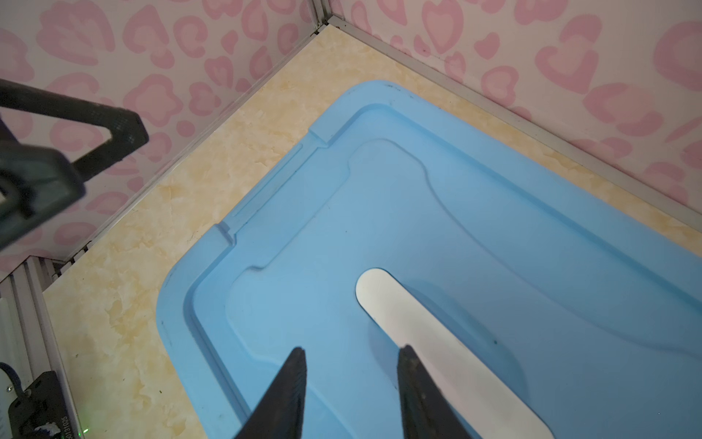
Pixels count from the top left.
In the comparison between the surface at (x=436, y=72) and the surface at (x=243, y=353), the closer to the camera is the surface at (x=243, y=353).
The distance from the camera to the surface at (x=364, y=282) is 5.9 inches.
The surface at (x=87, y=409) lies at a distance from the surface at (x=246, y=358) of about 15.7 inches.
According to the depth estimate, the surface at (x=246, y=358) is 5.8 inches from the camera.
